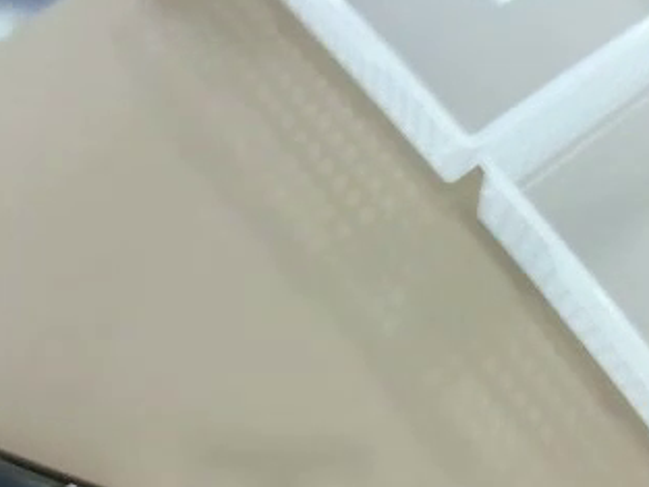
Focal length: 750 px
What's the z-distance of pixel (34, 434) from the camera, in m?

0.378

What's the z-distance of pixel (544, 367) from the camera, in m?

0.387

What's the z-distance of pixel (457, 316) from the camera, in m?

0.396

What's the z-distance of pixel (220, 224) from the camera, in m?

0.413

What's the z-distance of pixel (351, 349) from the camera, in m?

0.391

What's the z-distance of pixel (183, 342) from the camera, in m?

0.393

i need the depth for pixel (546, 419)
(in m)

0.378

